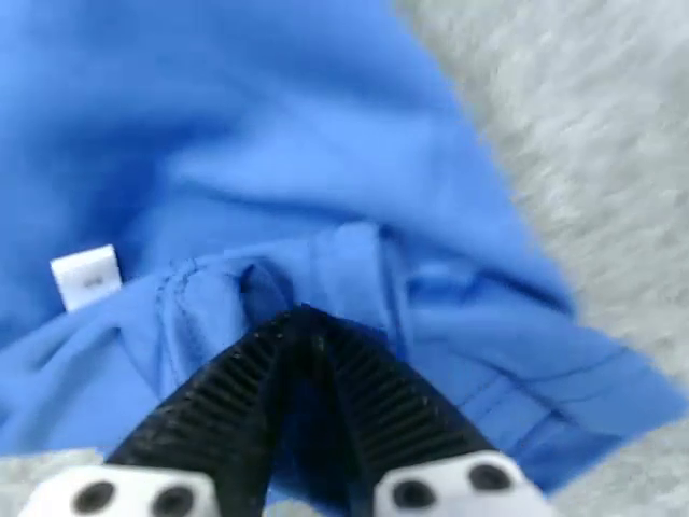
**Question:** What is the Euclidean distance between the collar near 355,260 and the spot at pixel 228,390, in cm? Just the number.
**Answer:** 4.7

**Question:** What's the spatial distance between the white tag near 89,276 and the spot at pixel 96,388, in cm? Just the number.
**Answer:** 3.4

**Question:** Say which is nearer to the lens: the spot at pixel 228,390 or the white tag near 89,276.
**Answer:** spot at pixel 228,390

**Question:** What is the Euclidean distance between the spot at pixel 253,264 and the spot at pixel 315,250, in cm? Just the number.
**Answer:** 1.8

